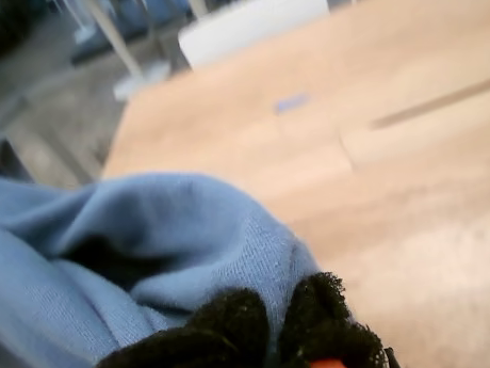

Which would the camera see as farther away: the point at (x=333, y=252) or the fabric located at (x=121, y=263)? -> the point at (x=333, y=252)
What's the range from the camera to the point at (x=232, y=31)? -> 0.990 m
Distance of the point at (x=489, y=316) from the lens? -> 0.332 m
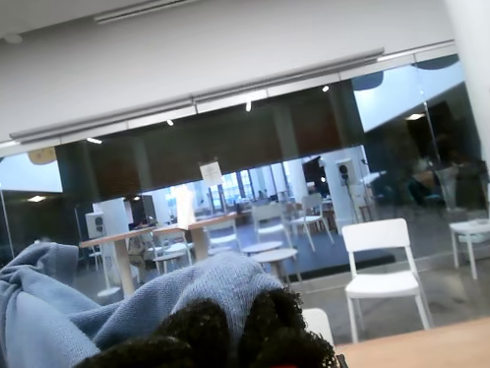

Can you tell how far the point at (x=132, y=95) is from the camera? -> 3.212 m
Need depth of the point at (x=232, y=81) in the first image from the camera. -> 0.917 m
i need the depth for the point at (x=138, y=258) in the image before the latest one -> 0.162 m
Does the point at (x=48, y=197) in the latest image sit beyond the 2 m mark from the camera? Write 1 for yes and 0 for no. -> 1
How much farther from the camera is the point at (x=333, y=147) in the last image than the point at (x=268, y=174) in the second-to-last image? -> 3.198 m
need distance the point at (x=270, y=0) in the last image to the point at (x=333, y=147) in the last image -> 1.617 m
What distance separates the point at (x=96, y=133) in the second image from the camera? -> 3.346 m
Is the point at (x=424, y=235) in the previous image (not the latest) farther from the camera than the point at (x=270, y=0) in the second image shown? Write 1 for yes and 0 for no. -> 0
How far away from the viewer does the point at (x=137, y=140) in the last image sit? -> 3.632 m
